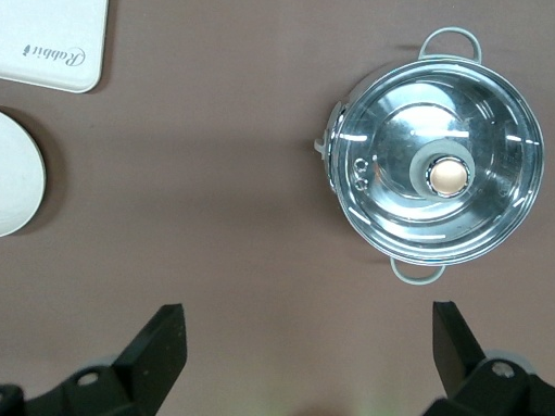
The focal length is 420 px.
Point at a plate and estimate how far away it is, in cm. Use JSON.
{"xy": [14, 160], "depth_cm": 61.4}
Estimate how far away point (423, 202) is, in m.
0.569
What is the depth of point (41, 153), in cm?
62.0
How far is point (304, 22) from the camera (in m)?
0.583
